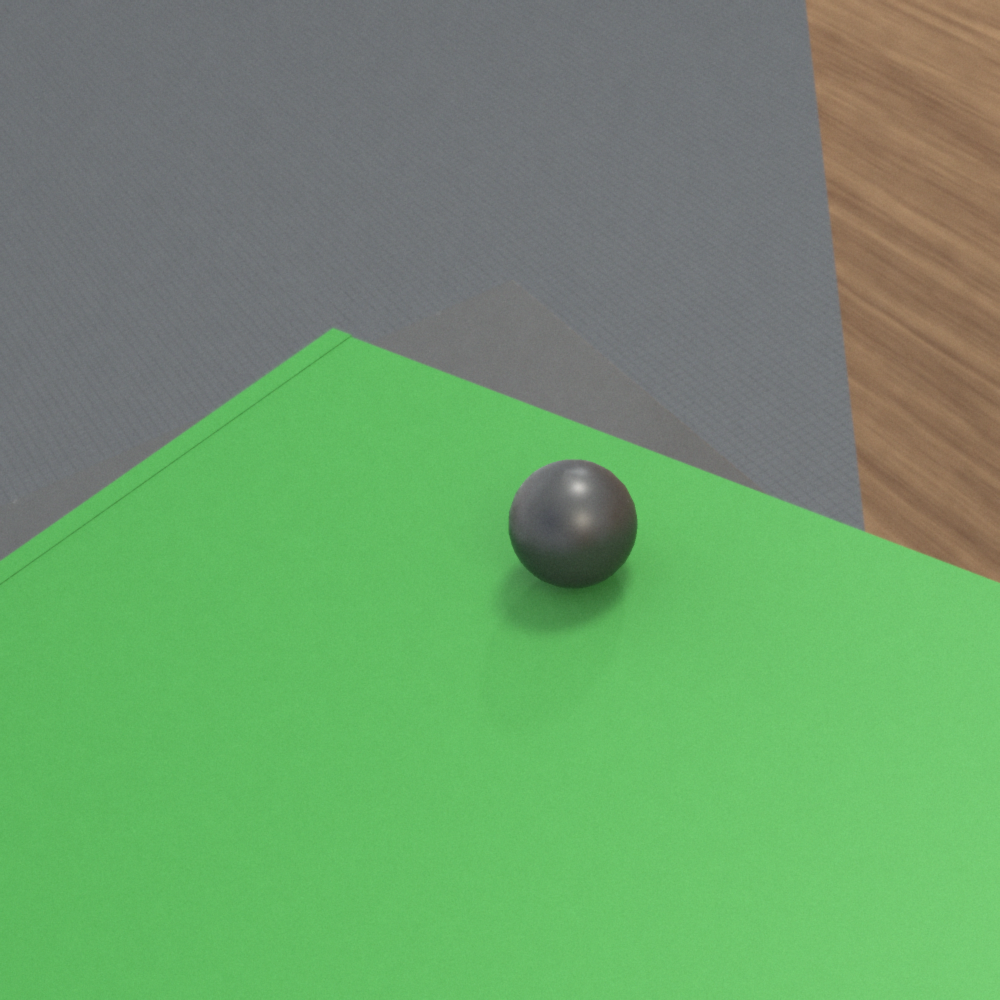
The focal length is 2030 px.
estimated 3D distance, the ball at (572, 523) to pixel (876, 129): 71.5 centimeters.
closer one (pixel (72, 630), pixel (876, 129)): Pixel (72, 630).
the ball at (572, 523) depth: 60.4 centimeters.
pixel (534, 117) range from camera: 327.9 centimeters.
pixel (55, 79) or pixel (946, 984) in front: Pixel (946, 984).
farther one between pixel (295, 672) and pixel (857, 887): Pixel (295, 672).
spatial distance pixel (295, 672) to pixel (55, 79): 336.2 centimeters.
